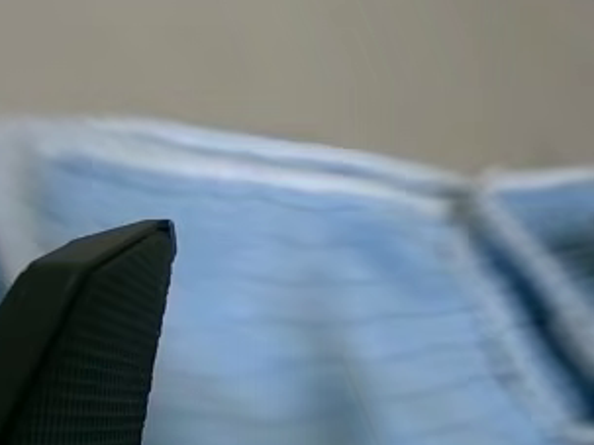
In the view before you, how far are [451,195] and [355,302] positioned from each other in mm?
82

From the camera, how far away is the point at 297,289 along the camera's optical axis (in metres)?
0.21

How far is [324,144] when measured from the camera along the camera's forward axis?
0.26 metres

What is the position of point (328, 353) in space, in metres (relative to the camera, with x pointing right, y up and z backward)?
(0.008, -0.034, -0.201)

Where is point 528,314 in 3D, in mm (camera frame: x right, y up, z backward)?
(82, -33, -271)

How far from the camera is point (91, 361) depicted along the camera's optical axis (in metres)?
0.07

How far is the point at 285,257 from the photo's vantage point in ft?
0.69

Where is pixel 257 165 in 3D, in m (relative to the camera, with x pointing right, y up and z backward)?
(-0.011, 0.016, -0.220)

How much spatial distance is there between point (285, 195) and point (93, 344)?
0.15 m

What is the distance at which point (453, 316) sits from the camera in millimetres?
249

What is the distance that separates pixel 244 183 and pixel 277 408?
0.06m

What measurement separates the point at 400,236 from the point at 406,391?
2.29 inches

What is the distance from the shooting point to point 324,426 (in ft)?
0.61

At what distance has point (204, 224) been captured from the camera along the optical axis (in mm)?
196

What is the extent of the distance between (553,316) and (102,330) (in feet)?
0.75

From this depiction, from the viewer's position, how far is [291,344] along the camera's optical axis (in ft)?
0.63

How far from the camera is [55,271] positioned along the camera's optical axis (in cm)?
7.7
